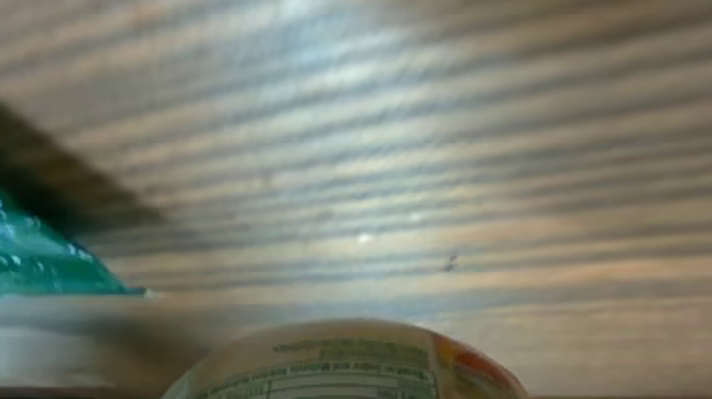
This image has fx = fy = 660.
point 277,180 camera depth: 6.1 in
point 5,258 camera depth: 7.1 in
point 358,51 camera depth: 4.7 in
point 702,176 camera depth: 5.2 in
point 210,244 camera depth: 7.4 in
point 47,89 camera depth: 5.6 in
